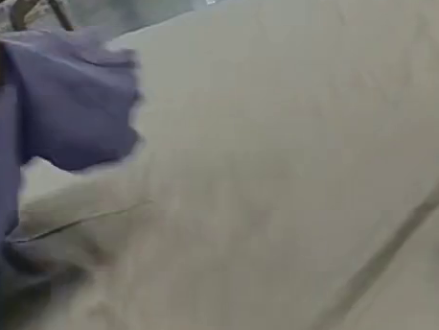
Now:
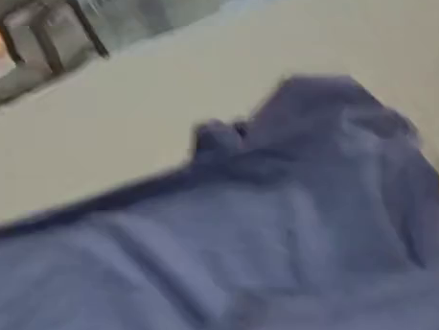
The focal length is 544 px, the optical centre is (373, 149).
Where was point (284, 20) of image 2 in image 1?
[252, 14]
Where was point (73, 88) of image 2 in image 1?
hidden
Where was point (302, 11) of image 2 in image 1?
[270, 6]
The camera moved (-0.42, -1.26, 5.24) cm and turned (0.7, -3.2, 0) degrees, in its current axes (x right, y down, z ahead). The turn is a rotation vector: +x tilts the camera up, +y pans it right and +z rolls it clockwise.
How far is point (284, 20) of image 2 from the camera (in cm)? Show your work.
In image 1: (252, 14)
Lens distortion: too large to triangulate
Depth: about 93.6 cm
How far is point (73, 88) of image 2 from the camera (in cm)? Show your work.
In image 1: hidden, so can't triangulate
Depth: about 104.1 cm
